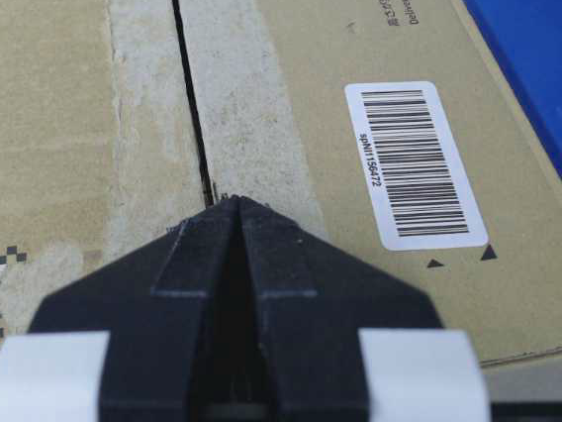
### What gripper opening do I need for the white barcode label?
2.6 centimetres.

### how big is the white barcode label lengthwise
4.9 centimetres.

